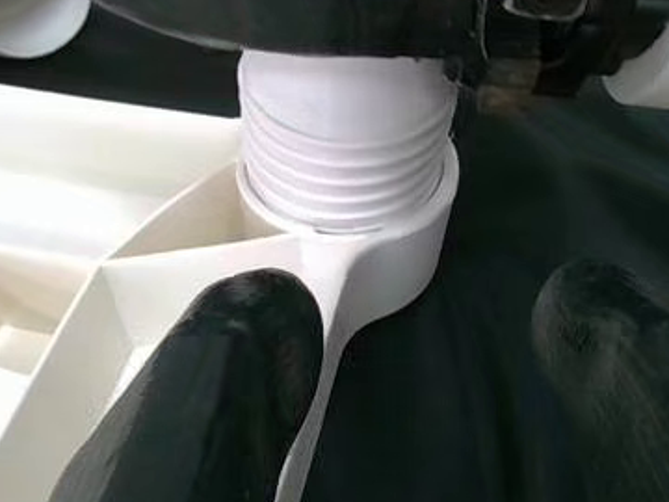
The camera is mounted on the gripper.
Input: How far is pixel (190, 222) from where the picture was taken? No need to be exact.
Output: Approx. 176 mm
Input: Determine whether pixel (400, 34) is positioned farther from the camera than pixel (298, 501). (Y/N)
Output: N
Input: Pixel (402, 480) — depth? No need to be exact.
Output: Approx. 158 mm
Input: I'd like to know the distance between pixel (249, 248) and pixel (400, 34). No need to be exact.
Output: Approx. 68 mm
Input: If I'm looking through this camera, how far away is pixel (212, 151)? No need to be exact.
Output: Approx. 193 mm
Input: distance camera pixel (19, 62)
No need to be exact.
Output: Approx. 249 mm
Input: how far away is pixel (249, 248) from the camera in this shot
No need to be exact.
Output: Approx. 162 mm
